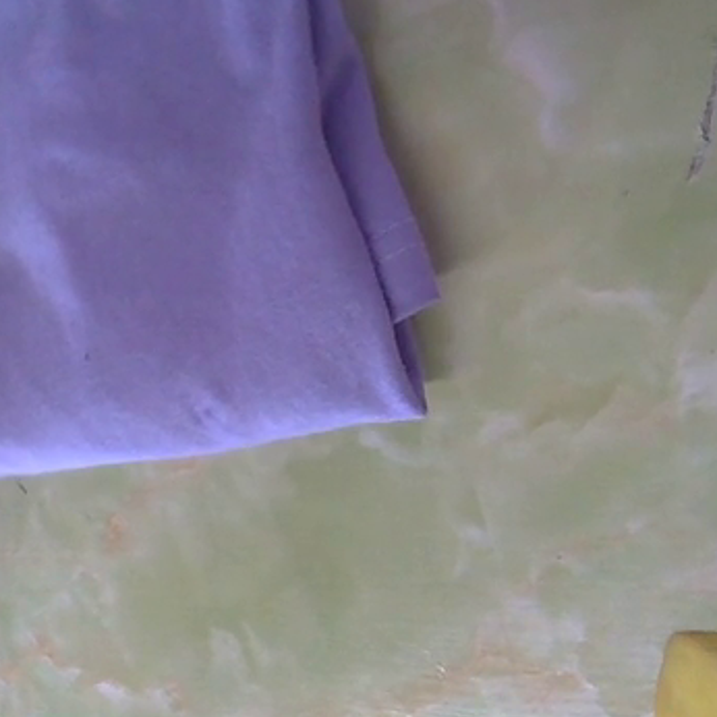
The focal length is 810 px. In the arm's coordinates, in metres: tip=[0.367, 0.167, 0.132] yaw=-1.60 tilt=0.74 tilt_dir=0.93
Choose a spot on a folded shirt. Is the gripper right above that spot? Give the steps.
Folded shirt: pixel (115, 179)
Going straight down, the gripper lands at: (578, 500)
Error right in the image ≈ -0.128 m
Error up in the image ≈ 0.088 m
Image right, in the arm's axes = (cos(yaw), sin(yaw)) = (cos(-1.60), sin(-1.60)) = (-0.029, -1.000)
Image up, in the arm's axes = (-sin(yaw), cos(yaw)) = (1.000, -0.029)
Move = error right * image right + error up * image up = -0.128 * (-0.029, -1.000) + 0.088 * (1.000, -0.029) = (0.092, 0.125) m
Goal = tip + move = (0.367, 0.167) + (0.092, 0.125) = (0.459, 0.292) m
Distance to move = sqrt(0.092^2 + 0.125^2) = 0.155 m
Lined up (within 0.02 m)? 0.155 >= 0.02, so no
